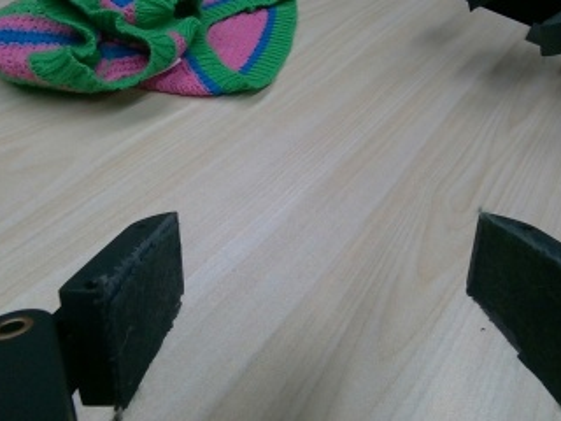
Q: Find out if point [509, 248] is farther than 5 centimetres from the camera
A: yep
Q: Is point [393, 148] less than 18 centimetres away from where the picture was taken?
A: nope
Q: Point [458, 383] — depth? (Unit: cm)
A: 14.2
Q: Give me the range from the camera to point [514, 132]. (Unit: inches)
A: 10.0
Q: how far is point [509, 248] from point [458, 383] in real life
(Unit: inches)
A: 3.5
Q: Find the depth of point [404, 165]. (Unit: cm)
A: 21.7
